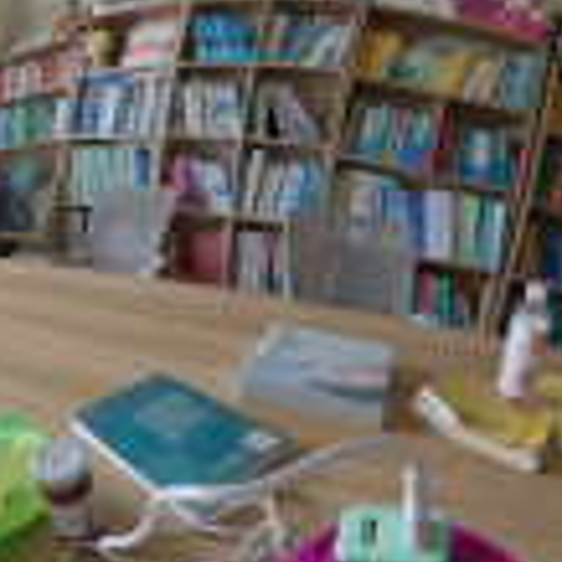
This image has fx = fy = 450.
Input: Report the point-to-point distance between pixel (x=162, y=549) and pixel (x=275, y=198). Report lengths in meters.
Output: Approximately 1.70 m.
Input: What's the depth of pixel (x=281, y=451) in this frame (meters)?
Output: Approximately 0.50 m.
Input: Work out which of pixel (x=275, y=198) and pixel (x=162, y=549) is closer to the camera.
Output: Pixel (x=162, y=549).
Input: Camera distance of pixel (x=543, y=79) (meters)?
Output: Approximately 1.56 m.
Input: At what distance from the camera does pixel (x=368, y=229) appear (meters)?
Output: Approximately 1.49 m.
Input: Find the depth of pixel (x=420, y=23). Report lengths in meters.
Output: Approximately 1.68 m.
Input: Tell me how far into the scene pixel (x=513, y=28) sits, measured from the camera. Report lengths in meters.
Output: Approximately 1.52 m.
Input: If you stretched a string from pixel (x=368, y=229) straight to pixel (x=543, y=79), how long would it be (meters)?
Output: Approximately 1.07 m.
